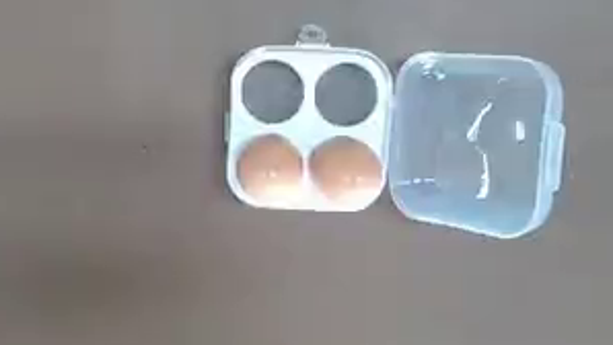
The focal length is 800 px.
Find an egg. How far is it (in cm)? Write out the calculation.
Position in the image: (346, 169)
Edges: (325, 145), (370, 204)
Span in the image = √((370 - 325)² + (204 - 145)²) = 74 px
True span ≈ 4.7 cm
Depth = focal length · true span / span in the image = 800 · 4.7 / 74 = 50.8 cm
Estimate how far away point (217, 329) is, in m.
0.572
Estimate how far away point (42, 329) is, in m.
0.579
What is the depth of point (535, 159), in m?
0.441
